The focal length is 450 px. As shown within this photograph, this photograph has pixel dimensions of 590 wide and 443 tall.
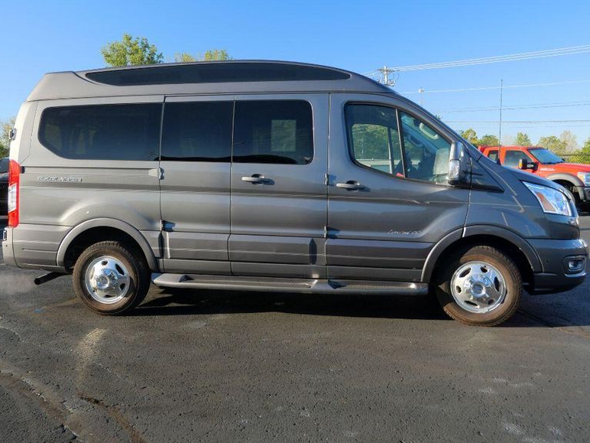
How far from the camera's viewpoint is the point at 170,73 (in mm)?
4510

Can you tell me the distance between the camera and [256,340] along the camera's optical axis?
3968 mm

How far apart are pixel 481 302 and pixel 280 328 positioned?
190cm

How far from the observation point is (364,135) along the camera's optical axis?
4.22m

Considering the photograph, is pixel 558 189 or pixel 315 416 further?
pixel 558 189

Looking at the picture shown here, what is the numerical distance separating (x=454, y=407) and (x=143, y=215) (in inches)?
126

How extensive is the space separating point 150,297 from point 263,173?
7.41ft

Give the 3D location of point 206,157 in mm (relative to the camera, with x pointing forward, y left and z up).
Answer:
(4317, 855, 615)

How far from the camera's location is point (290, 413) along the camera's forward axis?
2801 mm

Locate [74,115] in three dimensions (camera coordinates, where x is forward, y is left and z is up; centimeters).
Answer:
(458, 227, 109)

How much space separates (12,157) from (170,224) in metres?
1.87

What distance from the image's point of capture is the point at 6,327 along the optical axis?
433 cm

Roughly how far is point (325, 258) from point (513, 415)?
198cm

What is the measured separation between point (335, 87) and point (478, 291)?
2.33 metres

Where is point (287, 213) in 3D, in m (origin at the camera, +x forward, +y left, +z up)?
(4.18, 0.07, 0.07)

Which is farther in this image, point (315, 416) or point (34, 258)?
point (34, 258)

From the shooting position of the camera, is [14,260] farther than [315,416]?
Yes

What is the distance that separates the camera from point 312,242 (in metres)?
4.18

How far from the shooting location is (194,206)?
14.2 feet

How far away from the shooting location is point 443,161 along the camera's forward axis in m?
4.12

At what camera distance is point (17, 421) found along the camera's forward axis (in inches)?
107
